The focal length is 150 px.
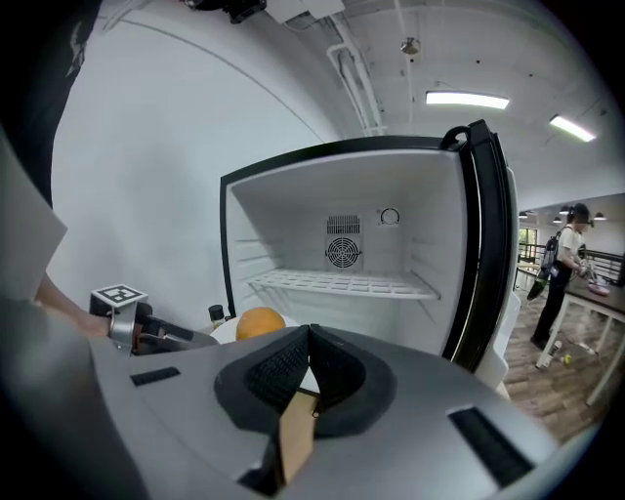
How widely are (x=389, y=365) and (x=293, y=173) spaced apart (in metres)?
0.234

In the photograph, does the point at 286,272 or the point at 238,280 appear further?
the point at 286,272

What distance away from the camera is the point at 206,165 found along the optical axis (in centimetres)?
46.1

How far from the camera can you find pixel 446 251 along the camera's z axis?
0.154 m

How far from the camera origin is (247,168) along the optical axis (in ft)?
0.719

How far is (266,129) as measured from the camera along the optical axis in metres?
0.689

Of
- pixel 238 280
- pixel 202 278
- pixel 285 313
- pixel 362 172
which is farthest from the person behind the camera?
pixel 202 278

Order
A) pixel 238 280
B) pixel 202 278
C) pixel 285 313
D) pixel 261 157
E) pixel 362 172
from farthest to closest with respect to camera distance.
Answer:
pixel 261 157
pixel 202 278
pixel 285 313
pixel 238 280
pixel 362 172

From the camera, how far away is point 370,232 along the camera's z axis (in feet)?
1.127

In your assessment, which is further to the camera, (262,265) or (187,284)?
(187,284)

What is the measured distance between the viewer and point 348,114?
192.6 cm

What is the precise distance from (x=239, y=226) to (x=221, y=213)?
43 mm

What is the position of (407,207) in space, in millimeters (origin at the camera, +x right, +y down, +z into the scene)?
(216, -98, 293)

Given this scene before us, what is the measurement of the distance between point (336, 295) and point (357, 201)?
254 mm

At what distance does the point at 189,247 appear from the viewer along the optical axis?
441 millimetres

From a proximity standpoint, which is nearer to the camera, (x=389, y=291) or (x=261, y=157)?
(x=389, y=291)

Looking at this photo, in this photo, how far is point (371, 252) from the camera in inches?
13.59

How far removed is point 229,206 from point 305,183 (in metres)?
0.145

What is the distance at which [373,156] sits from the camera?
0.505 feet

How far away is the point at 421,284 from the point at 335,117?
89.64 inches

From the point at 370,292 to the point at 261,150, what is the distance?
2.782ft

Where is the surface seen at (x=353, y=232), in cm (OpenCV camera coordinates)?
(10.1, -4.4, 35.9)

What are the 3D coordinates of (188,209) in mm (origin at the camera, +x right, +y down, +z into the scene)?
(-445, -148, 429)
